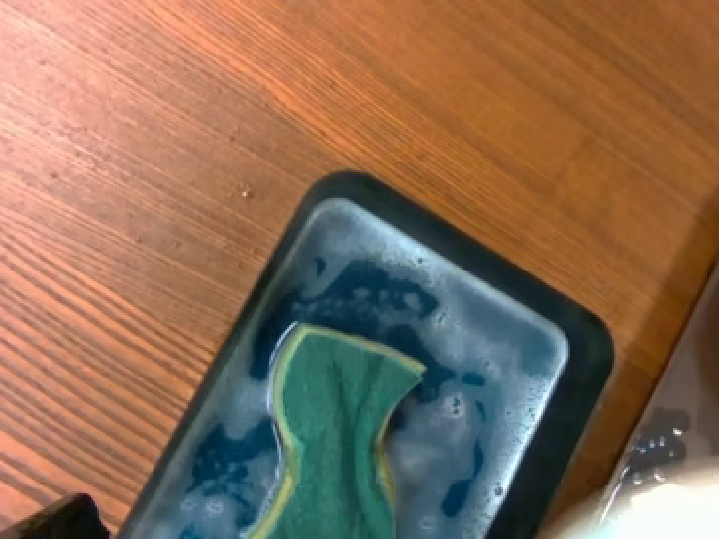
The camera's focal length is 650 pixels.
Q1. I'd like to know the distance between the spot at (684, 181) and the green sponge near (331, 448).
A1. The distance is about 0.276 m.

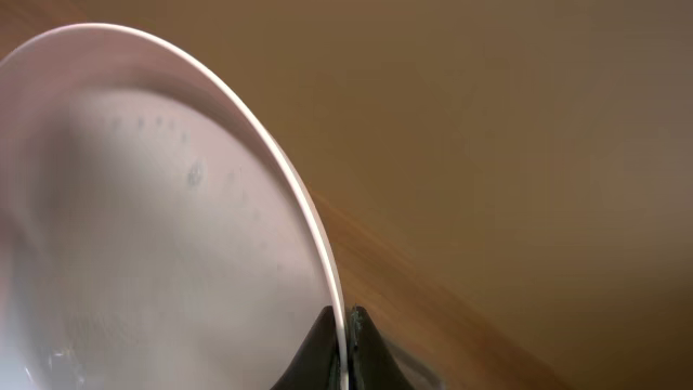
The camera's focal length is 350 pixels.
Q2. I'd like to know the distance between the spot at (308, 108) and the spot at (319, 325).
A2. The distance is about 0.549 m.

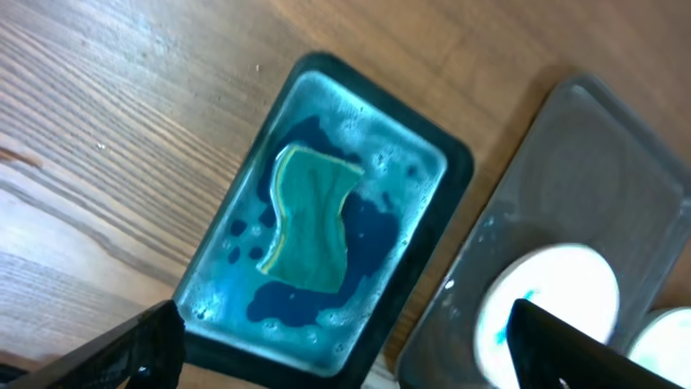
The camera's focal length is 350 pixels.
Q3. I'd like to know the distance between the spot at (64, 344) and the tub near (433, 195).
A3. The distance is about 0.350 m.

